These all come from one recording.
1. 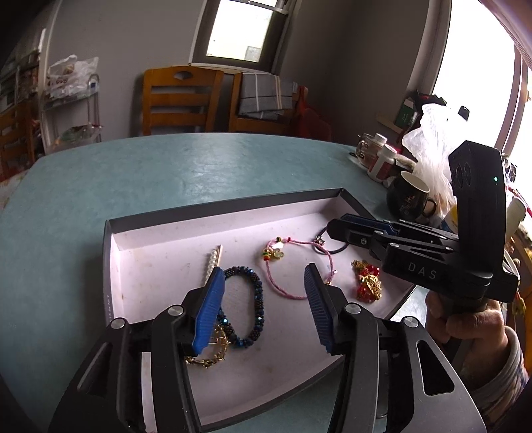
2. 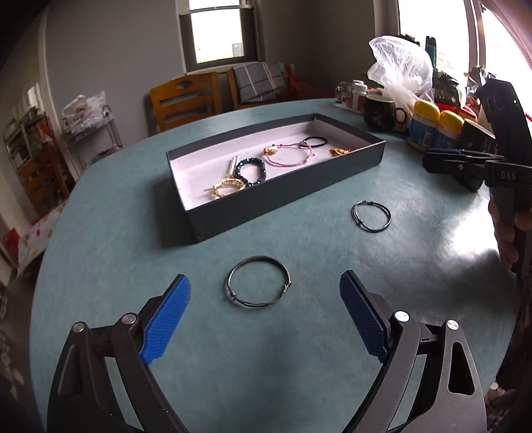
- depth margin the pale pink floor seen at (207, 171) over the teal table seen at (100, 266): 0.118 m.
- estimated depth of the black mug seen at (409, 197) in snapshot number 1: 0.306 m.
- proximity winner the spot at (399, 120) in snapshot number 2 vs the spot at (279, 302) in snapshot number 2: The spot at (279, 302) in snapshot number 2.
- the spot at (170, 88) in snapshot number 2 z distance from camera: 0.932 m.
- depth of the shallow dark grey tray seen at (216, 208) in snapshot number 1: 0.197 m.
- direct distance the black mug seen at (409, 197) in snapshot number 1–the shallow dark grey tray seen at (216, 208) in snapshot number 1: 0.329 m.
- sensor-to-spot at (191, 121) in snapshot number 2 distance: 1.096 m.
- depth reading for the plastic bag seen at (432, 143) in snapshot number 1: 0.311 m.
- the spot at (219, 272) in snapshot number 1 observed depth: 0.111 m.
